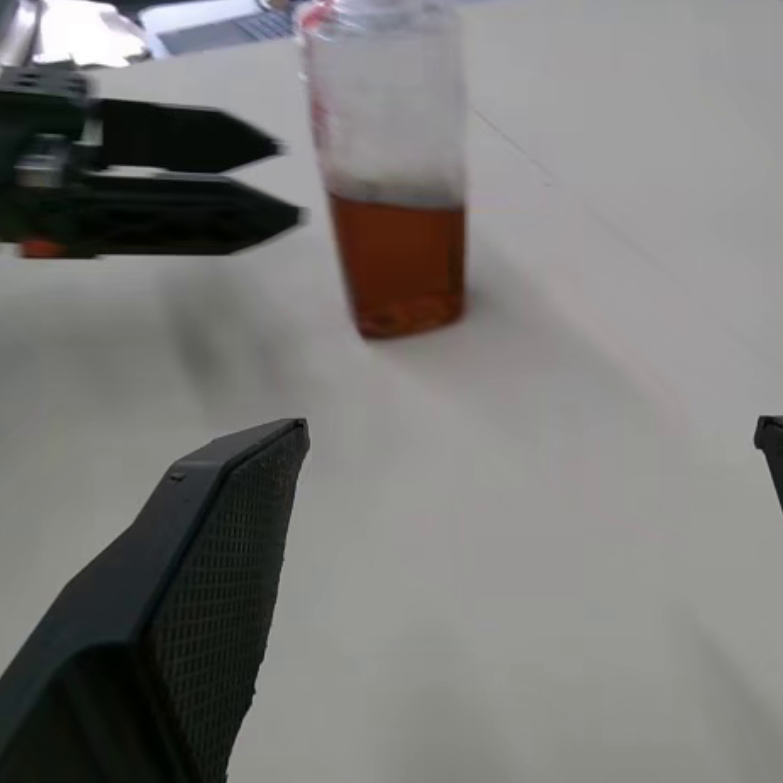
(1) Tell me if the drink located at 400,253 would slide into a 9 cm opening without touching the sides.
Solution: yes
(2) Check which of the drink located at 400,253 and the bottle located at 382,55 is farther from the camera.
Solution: the drink
